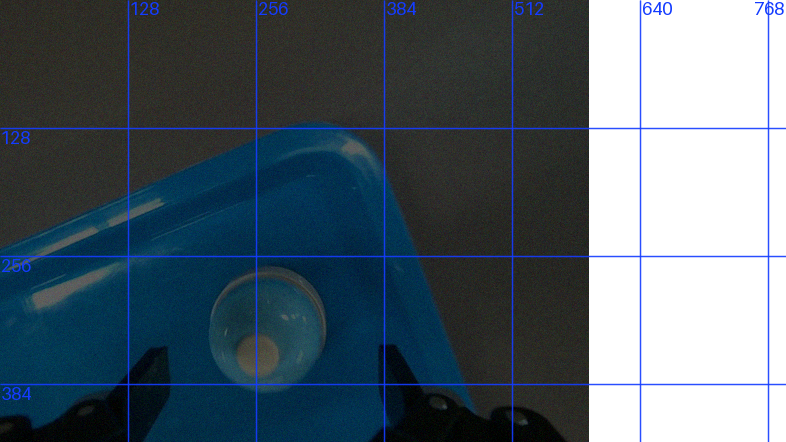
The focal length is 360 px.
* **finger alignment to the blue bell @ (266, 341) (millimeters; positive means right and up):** [-3, 4]
